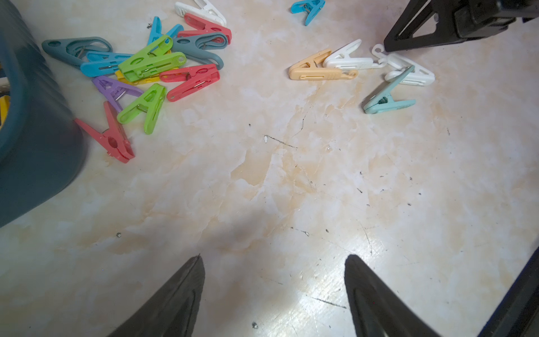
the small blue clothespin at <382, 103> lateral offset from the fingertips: right 128 millimetres
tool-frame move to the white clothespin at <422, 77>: right 187 millimetres; up 71 millimetres; forward 189 millimetres
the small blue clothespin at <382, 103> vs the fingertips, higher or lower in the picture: higher
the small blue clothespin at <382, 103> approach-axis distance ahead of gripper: 157 millimetres
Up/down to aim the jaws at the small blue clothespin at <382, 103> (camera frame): up
